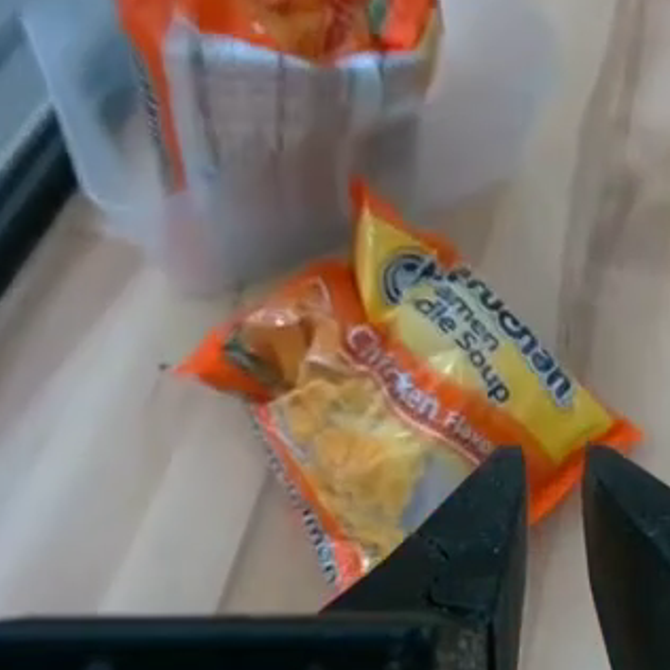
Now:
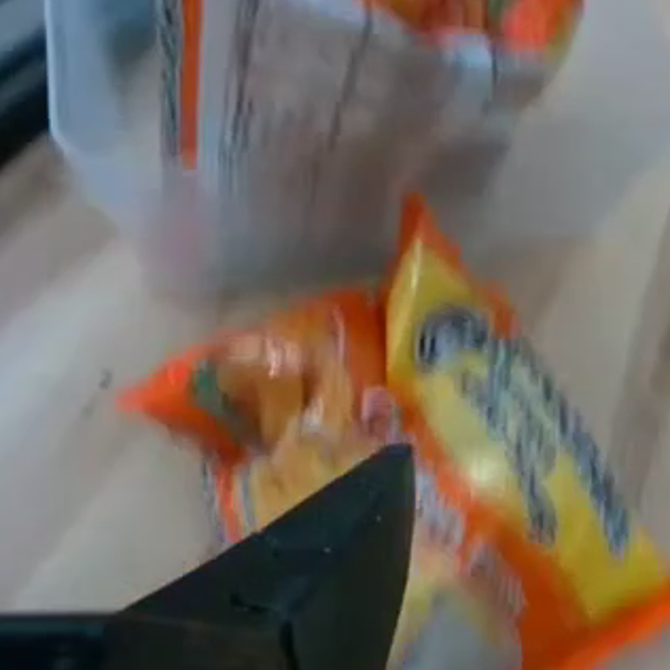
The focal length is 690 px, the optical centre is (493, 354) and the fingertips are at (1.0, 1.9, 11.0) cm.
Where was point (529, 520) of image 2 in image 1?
[486, 395]
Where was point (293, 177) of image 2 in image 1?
[261, 185]
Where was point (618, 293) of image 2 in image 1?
[544, 216]
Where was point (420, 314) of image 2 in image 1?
[380, 265]
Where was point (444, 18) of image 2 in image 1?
[340, 41]
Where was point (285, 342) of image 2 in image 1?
[285, 307]
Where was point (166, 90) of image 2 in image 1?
[155, 142]
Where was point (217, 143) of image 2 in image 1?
[200, 174]
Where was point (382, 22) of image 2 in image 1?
[292, 59]
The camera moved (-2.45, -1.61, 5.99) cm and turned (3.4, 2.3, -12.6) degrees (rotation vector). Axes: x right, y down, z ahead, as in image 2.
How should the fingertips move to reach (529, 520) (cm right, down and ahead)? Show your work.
Same point in image 1: (486, 395)
Lens distortion: small
With the camera's turn undone = (486, 395) rotated by (-3.4, -2.3, 12.6) degrees = (445, 430)
Disparity in y = 430 − 520 = -90 px
Pixels from centre = 430 − 354 = 76 px
Depth = (focal length × move down − pixels from centre × move ahead) / disparity = (690 × (-1.61) − 76 × 5.99) / (-90) = (-1110.9 − 455.24) / (-90) = -1566.14 / (-90) = 17.4 cm
Right of the camera = (x − centre x) × depth / focal length = (529 − 493) × 17.4 / 690 = 0.9 cm
Down from the camera = (y − centre y) × depth / focal length = (520 − 354) × 17.4 / 690 = 4.2 cm
Offset = (right, down, depth) − fingertips = (0.9, 4.2, 17.4) − (1.0, 1.9, 11.0) = (-0.1, 2.3, 6.4) cm
Would closing now pinch that exact spot? no
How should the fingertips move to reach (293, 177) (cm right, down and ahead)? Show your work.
Same point in image 1: (261, 185)
Lens distortion: small
With the camera's turn undone = (261, 185) rotated by (-3.4, -2.3, 12.6) degrees = (272, 176)
Disparity in x = 272 − 293 = -21 px
Pixels from centre = 272 − 493 = -221 px
Depth = (focal length × move right − pixels from centre × move ahead) / disparity = (690 × (-2.45) − (-221) × 5.99) / (-21) = (-1690.5 − (-1323.79)) / (-21) = -366.71 / (-21) = 17.5 cm
Right of the camera = (x − centre x) × depth / focal length = (293 − 493) × 17.5 / 690 = -5.1 cm
Down from the camera = (y − centre y) × depth / focal length = (177 − 354) × 17.5 / 690 = -4.5 cm
Offset = (right, down, depth) − fingertips = (-5.1, -4.5, 17.5) − (1.0, 1.9, 11.0) = (-6.1, -6.4, 6.5) cm
Would closing now pinch that exact spot? no
